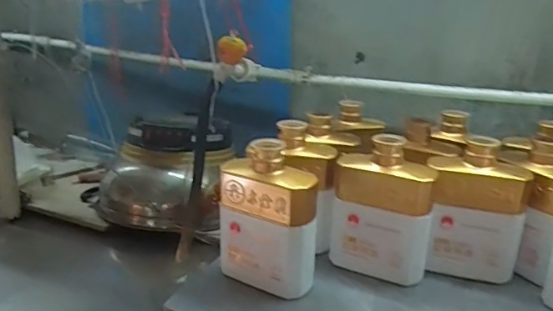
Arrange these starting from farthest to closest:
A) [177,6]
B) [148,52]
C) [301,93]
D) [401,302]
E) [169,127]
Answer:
[301,93] > [148,52] > [169,127] > [177,6] > [401,302]

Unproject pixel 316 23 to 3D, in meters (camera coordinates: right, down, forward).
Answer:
(0.082, -0.272, 0.978)

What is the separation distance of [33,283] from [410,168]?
593mm

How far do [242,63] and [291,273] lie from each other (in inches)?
14.67

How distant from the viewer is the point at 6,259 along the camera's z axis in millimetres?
789

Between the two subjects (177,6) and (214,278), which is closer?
(214,278)

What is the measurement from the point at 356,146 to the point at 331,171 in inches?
2.71

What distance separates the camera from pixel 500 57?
2.963 feet

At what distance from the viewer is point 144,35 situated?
95.9cm

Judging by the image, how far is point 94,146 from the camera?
1.153m

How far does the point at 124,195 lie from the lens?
90.5 cm

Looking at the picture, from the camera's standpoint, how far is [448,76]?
0.963m

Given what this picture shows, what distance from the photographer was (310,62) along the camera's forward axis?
101.8cm

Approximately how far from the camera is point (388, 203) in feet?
1.790

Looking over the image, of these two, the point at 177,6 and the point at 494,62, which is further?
the point at 494,62

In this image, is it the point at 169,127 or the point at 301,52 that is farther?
the point at 301,52

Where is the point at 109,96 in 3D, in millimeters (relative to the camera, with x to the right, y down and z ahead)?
(-336, -119, 950)

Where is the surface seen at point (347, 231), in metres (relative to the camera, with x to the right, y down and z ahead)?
(0.085, 0.092, 0.571)

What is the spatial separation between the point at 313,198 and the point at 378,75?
1.880ft

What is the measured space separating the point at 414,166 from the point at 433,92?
392mm

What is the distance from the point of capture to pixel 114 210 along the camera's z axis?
913 millimetres

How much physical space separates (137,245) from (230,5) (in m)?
0.479

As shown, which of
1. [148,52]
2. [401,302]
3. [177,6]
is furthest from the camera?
[148,52]
